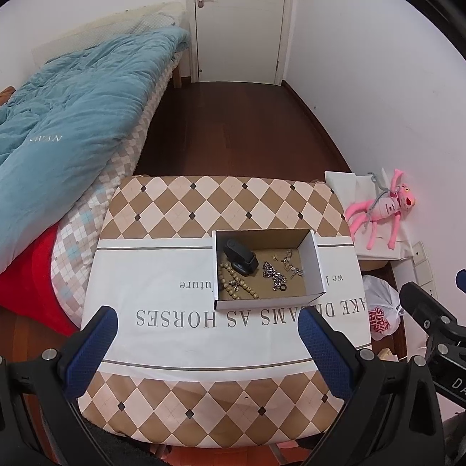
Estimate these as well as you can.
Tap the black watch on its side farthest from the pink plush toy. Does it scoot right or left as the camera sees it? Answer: right
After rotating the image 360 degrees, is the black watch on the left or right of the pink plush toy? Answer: left
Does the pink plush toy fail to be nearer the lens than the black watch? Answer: yes
